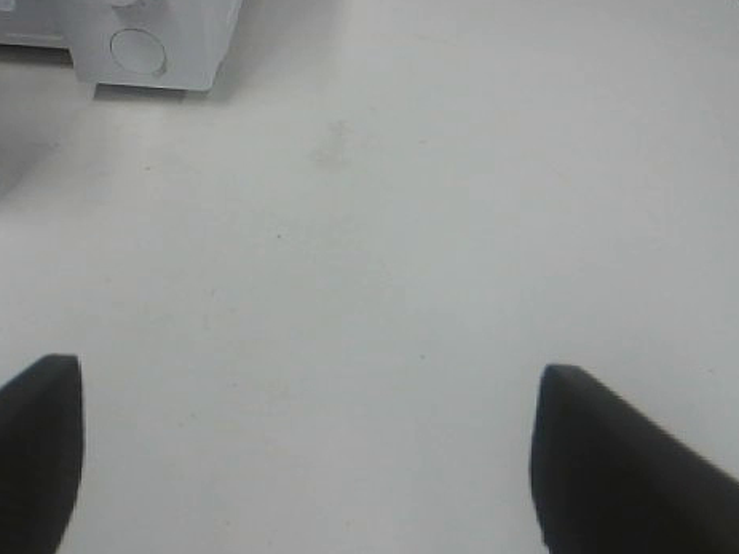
**The point at (335, 205) and the point at (374, 545): which is further from the camera?
A. the point at (335, 205)
B. the point at (374, 545)**
A

**What's nearer the camera in this picture, the point at (174, 443) or the point at (444, 74)?
A. the point at (444, 74)
B. the point at (174, 443)**
B

**What is the distance between the camera and the point at (666, 21)?
A. 414 mm
B. 605 mm**
B

